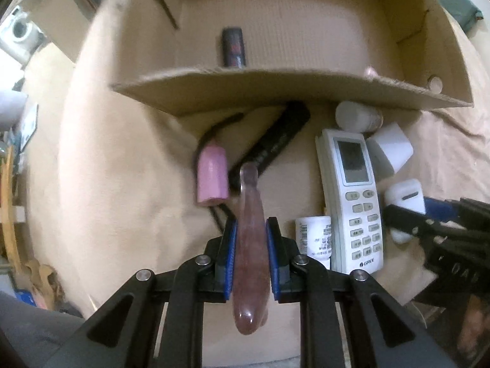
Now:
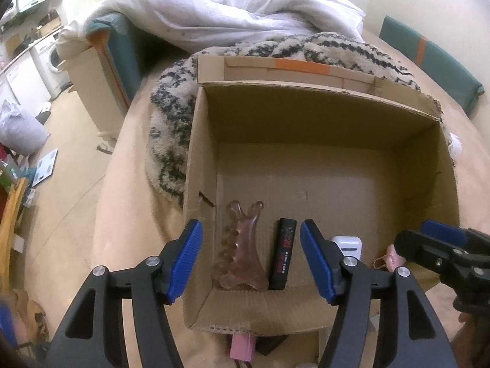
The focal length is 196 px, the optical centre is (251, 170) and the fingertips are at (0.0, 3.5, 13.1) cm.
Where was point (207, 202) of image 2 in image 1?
[168, 13]
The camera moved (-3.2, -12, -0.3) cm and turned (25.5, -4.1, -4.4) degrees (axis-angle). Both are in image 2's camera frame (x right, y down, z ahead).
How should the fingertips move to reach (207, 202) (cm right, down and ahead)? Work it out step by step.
Same point in image 1: (168, 13)
Lens distortion: too large to triangulate
Estimated depth ≈ 17.5 cm
Right of the camera = (x - centre x) * depth / focal length = (207 - 251) * 17.5 / 196 = -3.9 cm
Down from the camera = (y - centre y) * depth / focal length = (202 - 170) * 17.5 / 196 = 2.9 cm
Offset = (right, down, depth) - fingertips = (-3.9, 2.9, 17.5) - (0.0, 3.5, 13.1) = (-3.9, -0.6, 4.4) cm
Between the fingers? no
